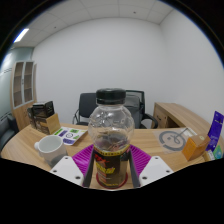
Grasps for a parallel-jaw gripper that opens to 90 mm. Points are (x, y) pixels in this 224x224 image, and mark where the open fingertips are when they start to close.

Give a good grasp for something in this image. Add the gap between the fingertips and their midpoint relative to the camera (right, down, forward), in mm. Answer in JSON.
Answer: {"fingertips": [[73, 139], [80, 142]], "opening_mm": 44, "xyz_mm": [-156, 128, 348]}

